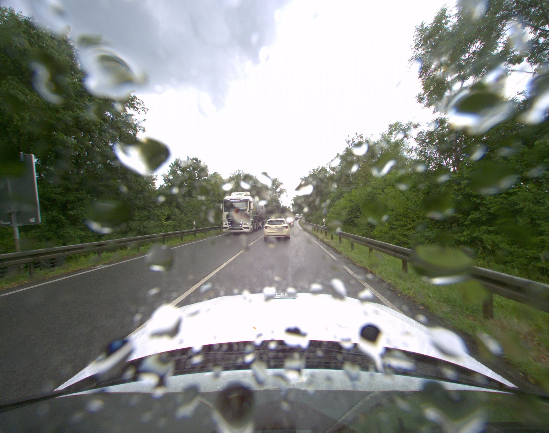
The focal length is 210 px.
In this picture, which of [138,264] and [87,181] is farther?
[87,181]

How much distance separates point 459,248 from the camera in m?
6.72

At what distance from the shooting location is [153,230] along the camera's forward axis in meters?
13.1

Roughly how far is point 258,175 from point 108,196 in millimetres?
39447

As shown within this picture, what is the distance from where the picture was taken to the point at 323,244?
1098 cm

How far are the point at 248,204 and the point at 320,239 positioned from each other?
9286 mm

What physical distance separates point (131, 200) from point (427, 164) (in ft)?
60.5

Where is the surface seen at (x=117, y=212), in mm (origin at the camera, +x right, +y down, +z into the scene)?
(-9204, -171, 11779)

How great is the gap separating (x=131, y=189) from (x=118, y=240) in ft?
19.9

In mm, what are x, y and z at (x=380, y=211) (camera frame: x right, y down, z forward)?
(6213, -257, 12491)

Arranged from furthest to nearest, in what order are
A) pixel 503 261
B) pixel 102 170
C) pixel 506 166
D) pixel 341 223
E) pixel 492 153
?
pixel 341 223
pixel 102 170
pixel 492 153
pixel 506 166
pixel 503 261

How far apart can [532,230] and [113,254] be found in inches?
579

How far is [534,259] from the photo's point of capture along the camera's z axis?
16.3ft

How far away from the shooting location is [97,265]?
6859 mm

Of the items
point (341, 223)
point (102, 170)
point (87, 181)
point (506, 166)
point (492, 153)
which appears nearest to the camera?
point (506, 166)

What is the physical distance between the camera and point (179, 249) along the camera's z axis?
402 inches

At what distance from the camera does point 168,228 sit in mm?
15520

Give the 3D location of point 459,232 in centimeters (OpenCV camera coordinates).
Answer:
(590, 56, 670)

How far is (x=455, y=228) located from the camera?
715 cm

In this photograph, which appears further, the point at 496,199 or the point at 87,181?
the point at 87,181

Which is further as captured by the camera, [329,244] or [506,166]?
[329,244]

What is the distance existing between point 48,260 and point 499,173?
14056 mm

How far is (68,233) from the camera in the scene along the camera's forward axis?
9176 millimetres
